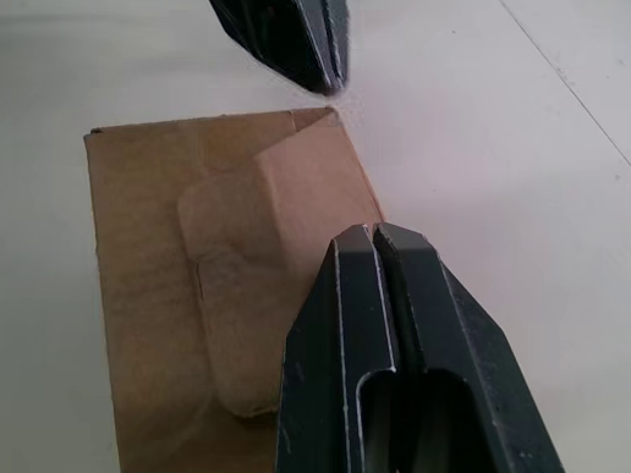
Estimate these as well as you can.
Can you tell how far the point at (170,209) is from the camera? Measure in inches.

Its depth is about 4.3 inches.

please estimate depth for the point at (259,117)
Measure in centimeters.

12.5 centimeters, roughly.

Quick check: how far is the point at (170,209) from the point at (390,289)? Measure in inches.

It comes to 2.3 inches.

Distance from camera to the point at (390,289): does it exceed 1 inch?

yes

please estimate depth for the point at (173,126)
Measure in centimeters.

Looks like 12.4 centimeters.

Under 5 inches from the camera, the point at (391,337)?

yes

